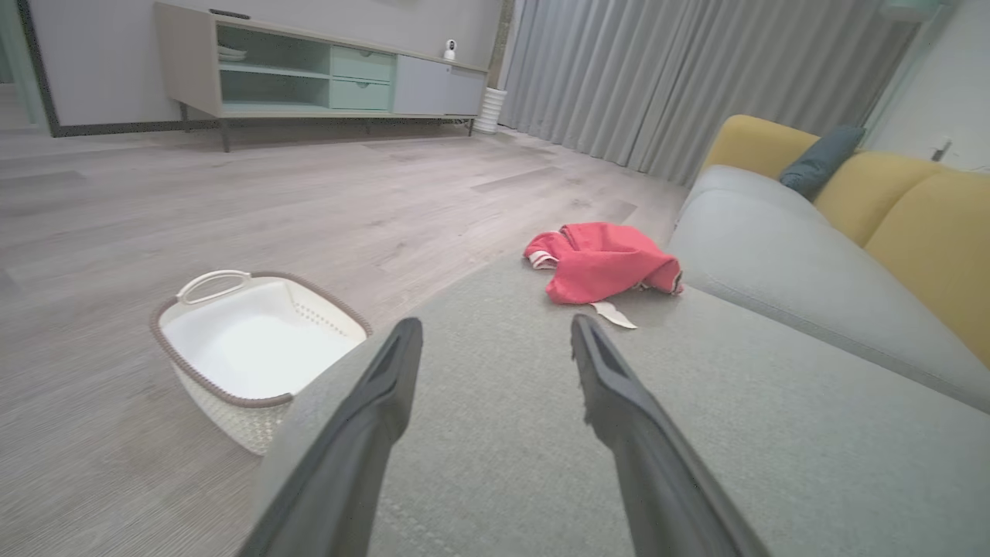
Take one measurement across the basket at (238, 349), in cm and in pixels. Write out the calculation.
True size ≈ 26.0 cm
Edge pixels: (194, 400), (302, 278)
Size in the image = √((302 − 194)² + (400 − 278)²) = 163 px
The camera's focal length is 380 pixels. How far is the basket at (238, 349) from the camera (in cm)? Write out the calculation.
Depth = focal length × true size ÷ size in the image = 380 × 26.0 ÷ 163 = 60.6 cm
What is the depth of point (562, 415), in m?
0.270
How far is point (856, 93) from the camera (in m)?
2.743
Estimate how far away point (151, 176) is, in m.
1.256
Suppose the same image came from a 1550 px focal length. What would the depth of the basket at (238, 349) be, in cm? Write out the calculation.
Depth = focal length × true size ÷ size in the image = 1550 × 26.0 ÷ 163 = 247.2 cm
